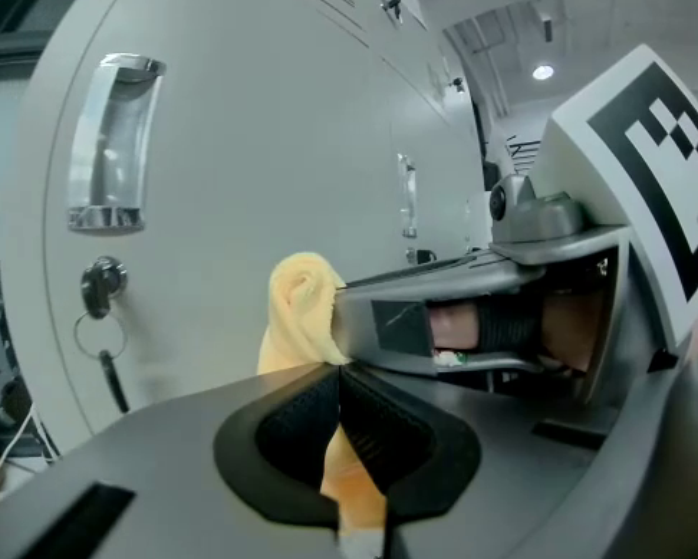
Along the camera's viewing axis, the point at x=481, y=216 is 60.6 cm out.
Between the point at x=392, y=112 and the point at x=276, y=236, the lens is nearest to the point at x=276, y=236.
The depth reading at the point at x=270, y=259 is 14.6 cm.
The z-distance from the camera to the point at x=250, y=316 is 14.0 cm.
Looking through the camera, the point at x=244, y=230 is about 13.0 cm away.
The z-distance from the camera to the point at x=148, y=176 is 8.4 cm.
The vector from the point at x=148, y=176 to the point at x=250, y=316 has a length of 10.8 cm.
